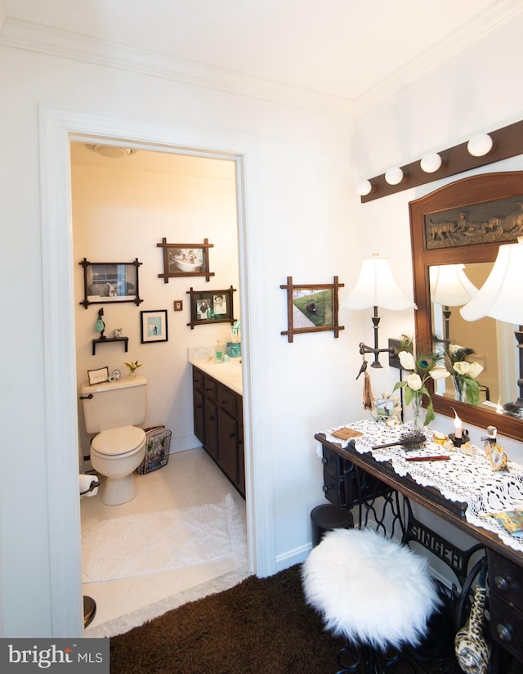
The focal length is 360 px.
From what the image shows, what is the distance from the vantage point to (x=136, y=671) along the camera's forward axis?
144cm

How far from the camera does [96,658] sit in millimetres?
1449

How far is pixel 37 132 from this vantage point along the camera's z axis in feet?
4.68

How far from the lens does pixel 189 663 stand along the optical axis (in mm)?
1465

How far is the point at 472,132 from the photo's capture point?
4.87 ft

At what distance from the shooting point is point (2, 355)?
140cm

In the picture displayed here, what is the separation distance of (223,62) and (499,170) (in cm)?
127

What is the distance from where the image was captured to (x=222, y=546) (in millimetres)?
2203

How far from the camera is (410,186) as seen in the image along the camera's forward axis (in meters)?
1.78

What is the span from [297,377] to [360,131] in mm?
1428

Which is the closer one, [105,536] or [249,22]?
[249,22]

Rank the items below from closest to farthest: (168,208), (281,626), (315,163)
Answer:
(281,626), (315,163), (168,208)

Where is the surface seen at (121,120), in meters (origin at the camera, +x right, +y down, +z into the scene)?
(-0.60, -0.93, 1.57)

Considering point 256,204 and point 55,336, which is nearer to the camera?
point 55,336

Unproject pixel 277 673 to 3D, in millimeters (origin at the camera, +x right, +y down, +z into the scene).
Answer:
(62, 1301, 1407)

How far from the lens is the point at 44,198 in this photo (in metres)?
1.44

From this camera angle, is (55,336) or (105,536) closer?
(55,336)

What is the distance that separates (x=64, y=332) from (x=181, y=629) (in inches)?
55.2

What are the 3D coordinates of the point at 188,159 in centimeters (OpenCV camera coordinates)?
(-58, -140, 288)

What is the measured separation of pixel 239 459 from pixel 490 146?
7.21 ft

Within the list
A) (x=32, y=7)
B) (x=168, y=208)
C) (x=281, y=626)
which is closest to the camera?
(x=32, y=7)

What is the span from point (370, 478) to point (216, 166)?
2.63m

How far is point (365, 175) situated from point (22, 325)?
186cm
